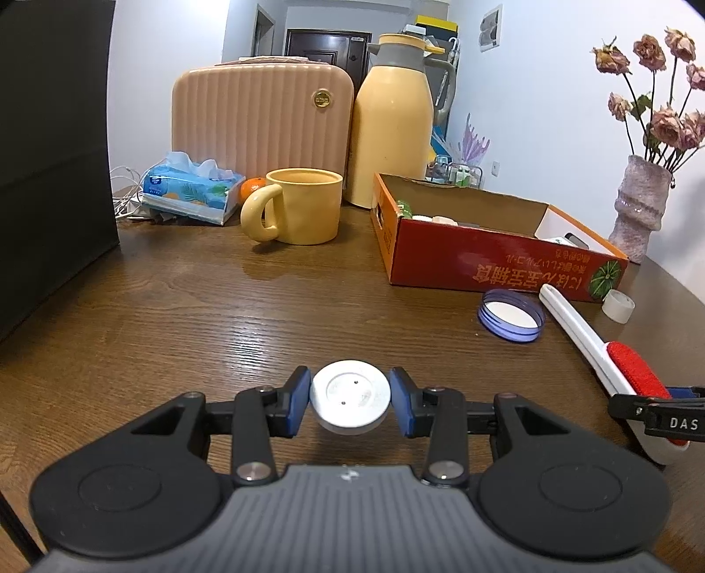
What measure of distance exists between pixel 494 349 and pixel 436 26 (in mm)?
3342

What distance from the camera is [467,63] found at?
2.139 meters

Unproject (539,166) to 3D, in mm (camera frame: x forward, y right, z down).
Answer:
(1299, 896, -607)

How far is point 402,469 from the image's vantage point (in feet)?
0.197

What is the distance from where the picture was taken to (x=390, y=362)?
23.3 centimetres

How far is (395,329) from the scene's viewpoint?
0.875 feet

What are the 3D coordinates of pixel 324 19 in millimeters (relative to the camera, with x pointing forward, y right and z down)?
(3352, -363, -3791)

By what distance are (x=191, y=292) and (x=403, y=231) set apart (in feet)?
0.667

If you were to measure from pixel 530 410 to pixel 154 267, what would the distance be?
14.00 inches

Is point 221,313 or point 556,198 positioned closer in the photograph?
point 221,313

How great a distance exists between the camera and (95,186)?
0.924 feet

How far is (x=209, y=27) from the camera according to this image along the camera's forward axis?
1809 millimetres

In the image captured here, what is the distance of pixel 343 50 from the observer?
3.636 m

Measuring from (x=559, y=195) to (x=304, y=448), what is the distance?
56.89 inches

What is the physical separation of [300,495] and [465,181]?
212.1 centimetres

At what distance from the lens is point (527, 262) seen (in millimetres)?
313

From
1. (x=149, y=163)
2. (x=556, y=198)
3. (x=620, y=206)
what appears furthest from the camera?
(x=149, y=163)

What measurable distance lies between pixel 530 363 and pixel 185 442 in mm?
259

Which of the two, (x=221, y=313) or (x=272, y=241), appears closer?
(x=221, y=313)

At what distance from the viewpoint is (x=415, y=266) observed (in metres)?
0.315

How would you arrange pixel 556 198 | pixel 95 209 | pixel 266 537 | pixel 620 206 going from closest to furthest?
pixel 266 537 < pixel 95 209 < pixel 620 206 < pixel 556 198

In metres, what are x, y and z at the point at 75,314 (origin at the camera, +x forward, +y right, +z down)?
(0.226, -0.257, 0.018)
